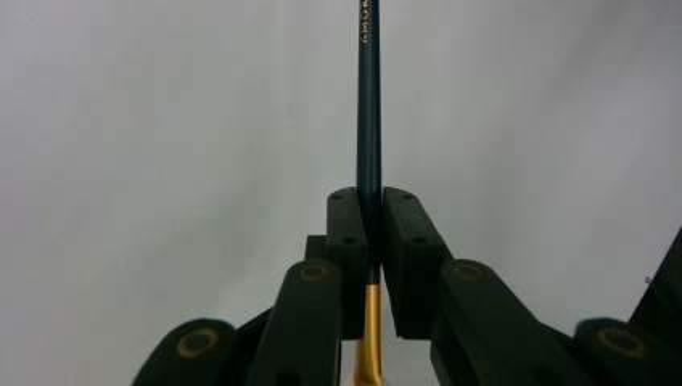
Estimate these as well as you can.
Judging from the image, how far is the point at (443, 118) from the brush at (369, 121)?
3.6 in
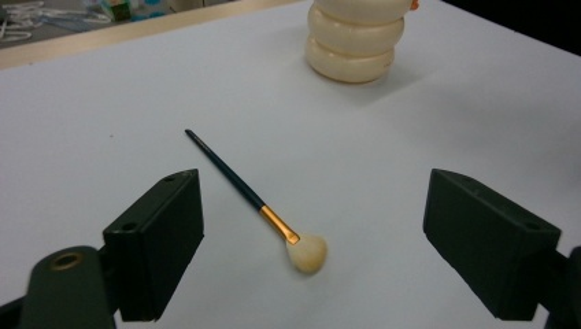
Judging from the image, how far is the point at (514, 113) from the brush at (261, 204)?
12.5 in
